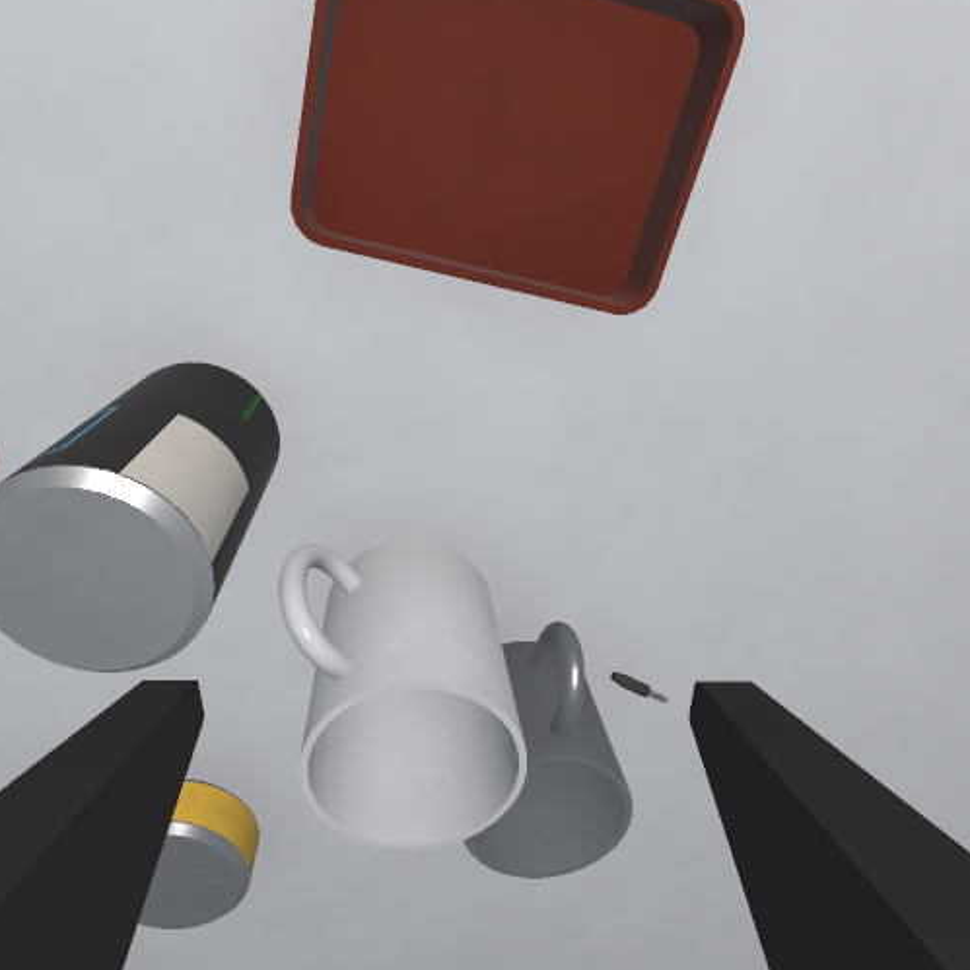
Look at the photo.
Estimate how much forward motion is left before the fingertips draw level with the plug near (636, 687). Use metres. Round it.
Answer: Approximately 0.22 m.
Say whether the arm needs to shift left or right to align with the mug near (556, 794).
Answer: Going by the photo, right.
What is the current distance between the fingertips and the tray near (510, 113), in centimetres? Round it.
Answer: 23 cm.
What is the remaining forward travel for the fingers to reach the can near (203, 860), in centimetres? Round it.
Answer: That'd be 17 cm.
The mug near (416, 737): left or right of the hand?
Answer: Left, no doubt.
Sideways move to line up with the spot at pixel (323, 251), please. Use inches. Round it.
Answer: About 2 in left.
